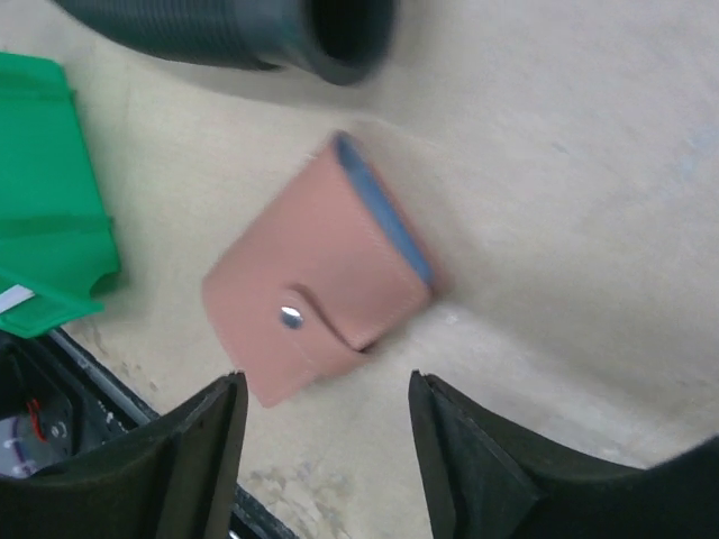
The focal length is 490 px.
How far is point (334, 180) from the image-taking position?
180mm

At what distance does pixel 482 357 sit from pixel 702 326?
0.225 feet

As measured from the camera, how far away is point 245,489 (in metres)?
0.282

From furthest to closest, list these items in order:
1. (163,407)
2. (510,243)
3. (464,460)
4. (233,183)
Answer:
(163,407) > (233,183) > (510,243) > (464,460)

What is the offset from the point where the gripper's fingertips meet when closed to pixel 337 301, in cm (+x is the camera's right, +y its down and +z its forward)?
(0.1, -1.6, 3.9)

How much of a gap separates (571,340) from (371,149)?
10.2 centimetres

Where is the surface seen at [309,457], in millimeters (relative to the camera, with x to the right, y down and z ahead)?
(-26, 96, 247)

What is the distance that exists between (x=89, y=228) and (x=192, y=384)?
12.0cm

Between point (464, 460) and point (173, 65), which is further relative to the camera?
point (173, 65)

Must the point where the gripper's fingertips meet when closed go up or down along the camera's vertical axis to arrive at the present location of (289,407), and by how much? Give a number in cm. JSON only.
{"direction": "down", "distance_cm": 4.2}

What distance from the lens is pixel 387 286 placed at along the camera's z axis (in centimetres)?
17.5

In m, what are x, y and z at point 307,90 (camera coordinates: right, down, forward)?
(-0.023, -0.077, 0.209)

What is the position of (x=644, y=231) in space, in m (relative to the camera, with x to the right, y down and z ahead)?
(0.084, -0.011, 0.148)

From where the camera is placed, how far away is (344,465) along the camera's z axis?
0.767 ft

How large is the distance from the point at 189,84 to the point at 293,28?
0.417 ft

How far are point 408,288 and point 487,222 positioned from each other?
1.42 inches

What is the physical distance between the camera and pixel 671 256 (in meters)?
0.145

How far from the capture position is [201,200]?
10.24 inches

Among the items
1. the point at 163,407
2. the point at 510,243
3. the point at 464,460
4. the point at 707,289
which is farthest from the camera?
the point at 163,407

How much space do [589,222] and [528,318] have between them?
0.038 meters

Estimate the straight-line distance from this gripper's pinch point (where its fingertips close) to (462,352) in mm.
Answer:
63

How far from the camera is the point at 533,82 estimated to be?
158mm

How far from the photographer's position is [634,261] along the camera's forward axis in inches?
5.94

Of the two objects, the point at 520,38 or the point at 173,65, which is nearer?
the point at 520,38

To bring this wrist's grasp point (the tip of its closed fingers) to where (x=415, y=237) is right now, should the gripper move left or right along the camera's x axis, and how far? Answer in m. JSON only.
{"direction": "right", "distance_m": 0.030}

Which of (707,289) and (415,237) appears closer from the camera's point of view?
(707,289)

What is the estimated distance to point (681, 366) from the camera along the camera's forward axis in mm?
148
